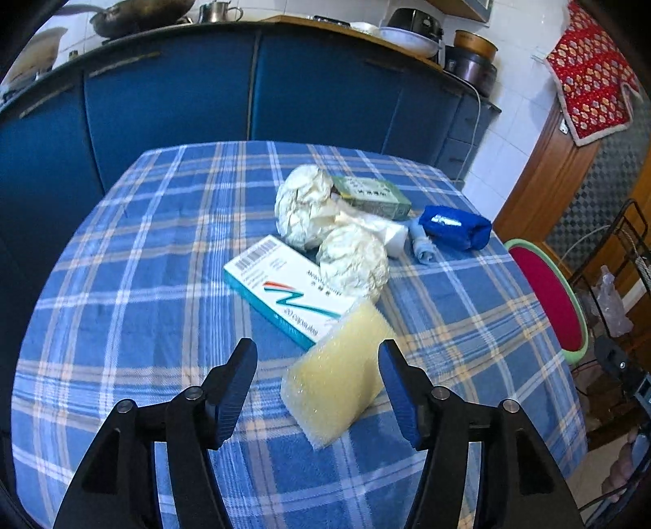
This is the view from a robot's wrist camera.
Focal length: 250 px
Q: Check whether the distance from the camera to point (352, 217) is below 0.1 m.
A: no
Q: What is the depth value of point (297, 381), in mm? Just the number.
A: 119
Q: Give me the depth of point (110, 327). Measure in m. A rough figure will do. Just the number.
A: 0.14
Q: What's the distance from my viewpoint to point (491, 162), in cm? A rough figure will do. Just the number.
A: 104
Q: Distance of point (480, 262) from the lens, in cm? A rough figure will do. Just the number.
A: 25
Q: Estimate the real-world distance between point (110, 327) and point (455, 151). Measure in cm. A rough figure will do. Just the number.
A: 134
